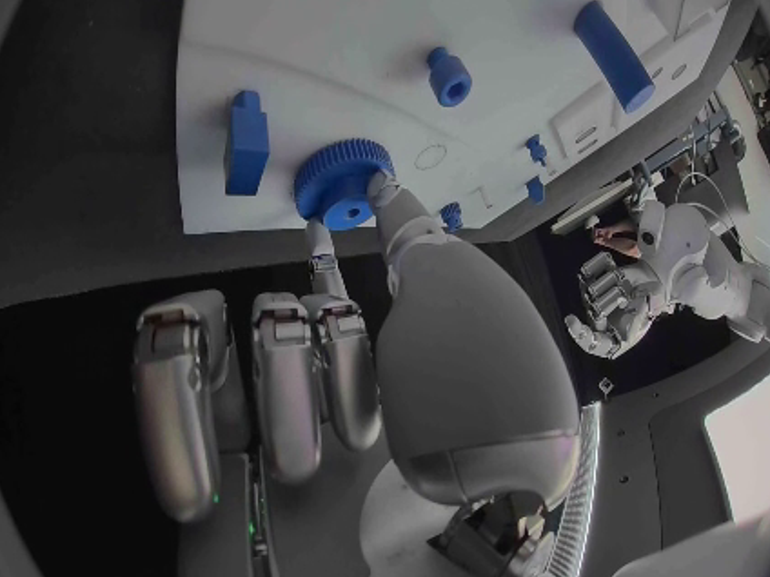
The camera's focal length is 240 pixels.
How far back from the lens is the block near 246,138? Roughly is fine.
approximately 7 centimetres
